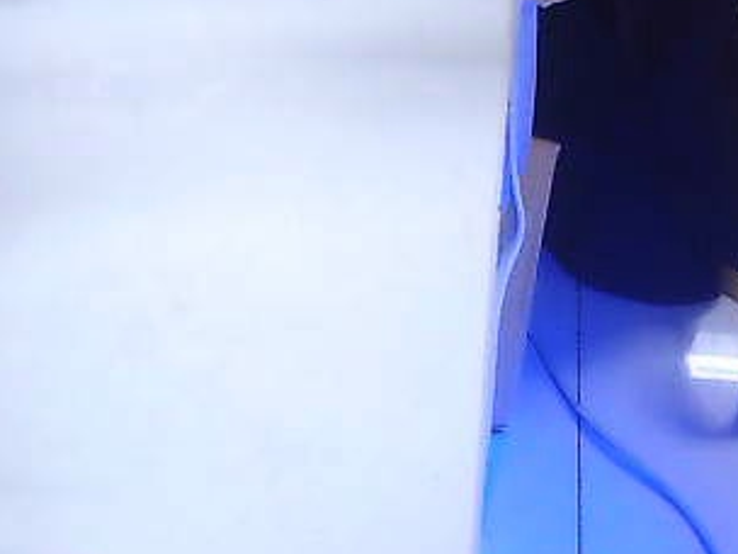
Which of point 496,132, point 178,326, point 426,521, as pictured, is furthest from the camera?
point 496,132

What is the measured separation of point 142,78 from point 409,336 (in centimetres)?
14.7

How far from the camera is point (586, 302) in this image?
124.1 centimetres

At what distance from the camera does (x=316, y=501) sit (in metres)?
0.335

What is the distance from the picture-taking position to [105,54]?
0.418 metres

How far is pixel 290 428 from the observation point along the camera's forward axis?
346mm

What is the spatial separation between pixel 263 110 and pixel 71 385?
0.406ft

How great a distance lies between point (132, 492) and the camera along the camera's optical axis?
0.336 m

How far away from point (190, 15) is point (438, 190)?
0.126m

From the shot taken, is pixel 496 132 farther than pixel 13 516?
Yes

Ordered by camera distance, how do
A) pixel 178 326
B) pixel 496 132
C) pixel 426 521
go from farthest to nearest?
1. pixel 496 132
2. pixel 178 326
3. pixel 426 521

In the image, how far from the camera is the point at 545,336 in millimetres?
1216

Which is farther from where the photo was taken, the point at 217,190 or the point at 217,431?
the point at 217,190

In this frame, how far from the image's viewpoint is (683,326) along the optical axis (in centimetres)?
122.5

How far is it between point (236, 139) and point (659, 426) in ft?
2.854

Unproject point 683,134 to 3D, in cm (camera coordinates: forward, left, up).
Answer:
(104.9, -28.7, 13.2)

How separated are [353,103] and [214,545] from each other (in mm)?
167

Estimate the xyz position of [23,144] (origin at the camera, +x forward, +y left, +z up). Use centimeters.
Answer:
(39.8, 12.9, 4.9)

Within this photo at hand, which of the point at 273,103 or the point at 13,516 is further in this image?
the point at 273,103

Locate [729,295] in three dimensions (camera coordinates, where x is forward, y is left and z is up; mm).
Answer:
(1164, -359, -16)

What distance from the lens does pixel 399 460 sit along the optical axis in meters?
0.341

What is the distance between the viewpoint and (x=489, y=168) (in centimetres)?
39.1

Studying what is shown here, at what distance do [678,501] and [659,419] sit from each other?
8.4 centimetres
